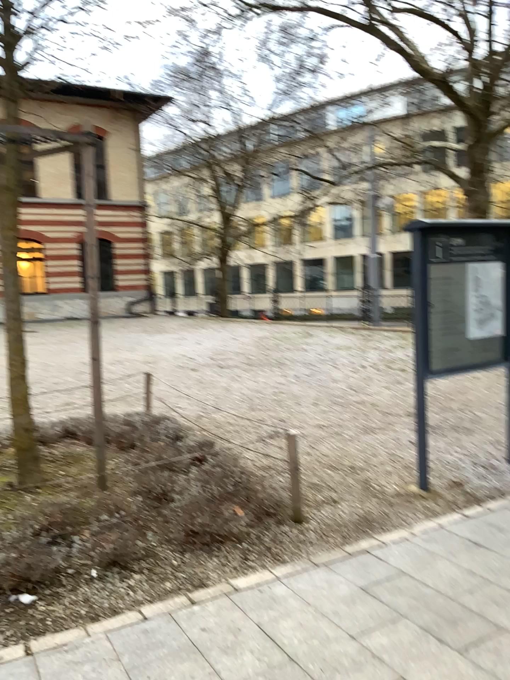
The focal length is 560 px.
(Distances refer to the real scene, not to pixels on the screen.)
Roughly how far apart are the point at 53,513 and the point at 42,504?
0.10 m

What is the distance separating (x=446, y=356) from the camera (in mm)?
4211

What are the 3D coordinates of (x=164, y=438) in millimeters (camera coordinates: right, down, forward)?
(-748, 887, 4723)

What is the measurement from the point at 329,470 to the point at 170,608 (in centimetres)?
224

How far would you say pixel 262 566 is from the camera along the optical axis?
10.1 feet

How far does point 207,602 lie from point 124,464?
1.66 metres

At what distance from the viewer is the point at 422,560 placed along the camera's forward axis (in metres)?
3.06

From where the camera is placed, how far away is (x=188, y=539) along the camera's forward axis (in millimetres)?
3373

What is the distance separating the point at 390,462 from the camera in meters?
4.73

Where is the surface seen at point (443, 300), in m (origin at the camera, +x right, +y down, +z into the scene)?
(1.41, -0.24, 4.19)

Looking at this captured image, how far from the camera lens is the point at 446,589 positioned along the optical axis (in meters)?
2.76

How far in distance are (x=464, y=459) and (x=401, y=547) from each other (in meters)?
1.73

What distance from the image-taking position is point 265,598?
272 cm

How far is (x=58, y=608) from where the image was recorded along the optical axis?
2662 mm

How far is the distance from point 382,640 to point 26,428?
9.33ft

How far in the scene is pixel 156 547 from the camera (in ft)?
10.4

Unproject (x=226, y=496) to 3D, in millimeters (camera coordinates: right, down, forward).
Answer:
(-190, 1111, 3811)
